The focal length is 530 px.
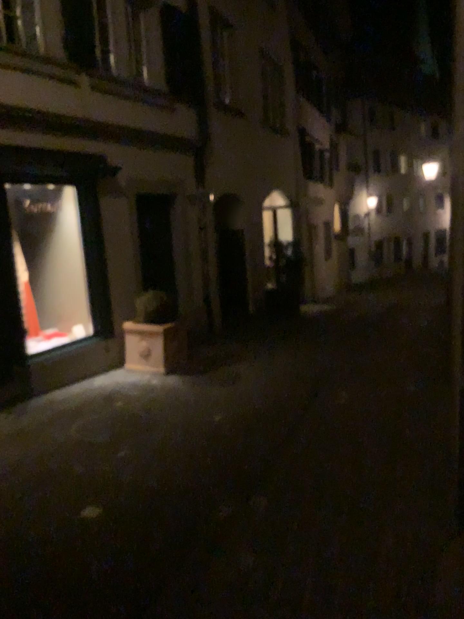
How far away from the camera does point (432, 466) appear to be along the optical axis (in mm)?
3170

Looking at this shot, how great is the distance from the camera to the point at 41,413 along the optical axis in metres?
4.51

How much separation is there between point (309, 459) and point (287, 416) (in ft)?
2.85

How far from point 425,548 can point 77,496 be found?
6.23 ft

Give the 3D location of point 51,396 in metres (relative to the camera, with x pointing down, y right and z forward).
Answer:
(0.89, -1.70, 4.98)

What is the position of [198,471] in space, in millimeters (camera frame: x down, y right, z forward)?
(1064, -207, 3318)

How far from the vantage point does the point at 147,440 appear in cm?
385

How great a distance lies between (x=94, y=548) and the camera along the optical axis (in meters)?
2.55

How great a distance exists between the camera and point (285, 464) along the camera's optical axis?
3381mm

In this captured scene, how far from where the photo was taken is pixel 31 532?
2.70m

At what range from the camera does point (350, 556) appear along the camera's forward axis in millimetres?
2363

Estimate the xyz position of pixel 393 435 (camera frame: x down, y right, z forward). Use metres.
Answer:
(0.93, 1.14, 3.70)

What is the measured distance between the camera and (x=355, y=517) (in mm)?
2668

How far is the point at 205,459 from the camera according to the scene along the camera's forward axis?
3490 millimetres

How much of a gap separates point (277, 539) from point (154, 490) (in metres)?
0.86
